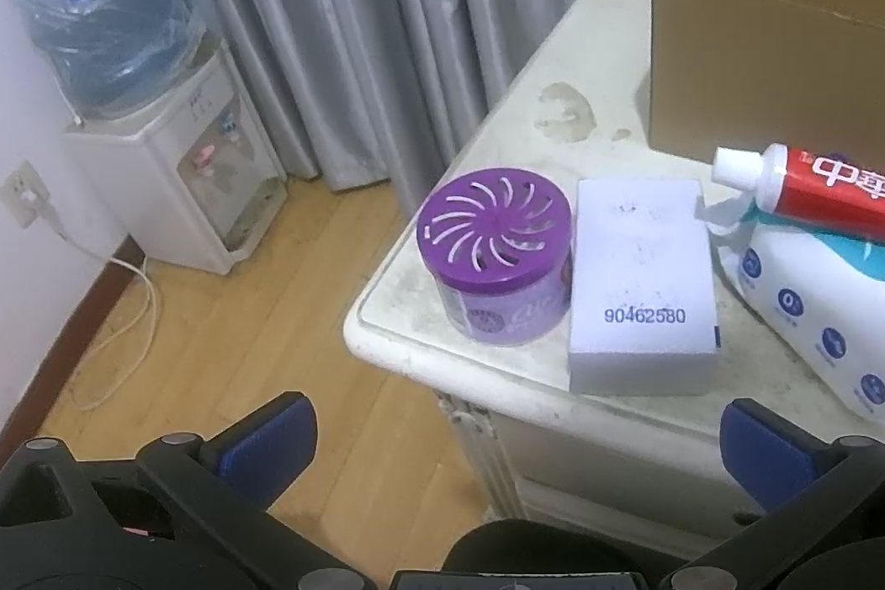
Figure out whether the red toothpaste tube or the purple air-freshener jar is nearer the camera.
The red toothpaste tube

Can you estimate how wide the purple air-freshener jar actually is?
5.8 cm

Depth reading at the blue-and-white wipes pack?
20.4 cm

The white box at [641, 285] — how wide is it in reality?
5.4 cm

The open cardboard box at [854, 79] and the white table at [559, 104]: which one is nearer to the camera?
The open cardboard box

